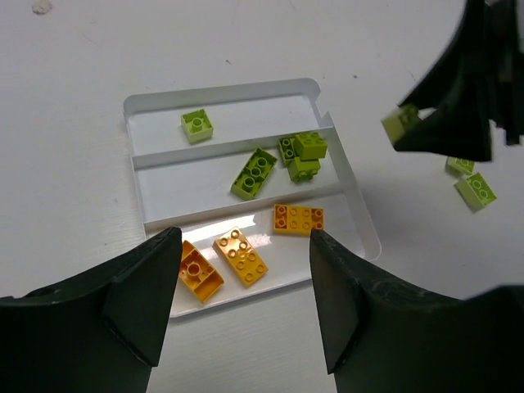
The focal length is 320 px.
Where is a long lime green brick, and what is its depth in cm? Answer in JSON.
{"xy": [254, 175], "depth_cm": 39.9}
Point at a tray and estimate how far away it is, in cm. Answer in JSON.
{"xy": [184, 179], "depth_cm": 39.9}
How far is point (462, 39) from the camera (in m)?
0.25
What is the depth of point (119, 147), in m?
0.40
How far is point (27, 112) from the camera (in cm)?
39.1
